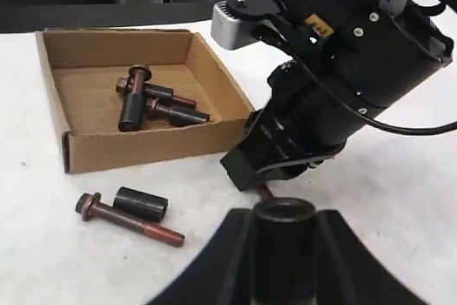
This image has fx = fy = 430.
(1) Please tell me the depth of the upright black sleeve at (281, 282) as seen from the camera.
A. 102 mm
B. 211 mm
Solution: A
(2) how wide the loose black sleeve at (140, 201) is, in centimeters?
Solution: 1.7 cm
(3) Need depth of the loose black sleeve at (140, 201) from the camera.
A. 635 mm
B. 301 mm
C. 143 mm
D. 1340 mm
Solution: B
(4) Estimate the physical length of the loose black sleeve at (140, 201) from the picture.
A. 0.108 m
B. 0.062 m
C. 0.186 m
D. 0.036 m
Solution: D
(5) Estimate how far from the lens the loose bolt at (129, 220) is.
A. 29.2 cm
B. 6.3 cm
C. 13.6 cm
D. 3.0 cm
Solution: A
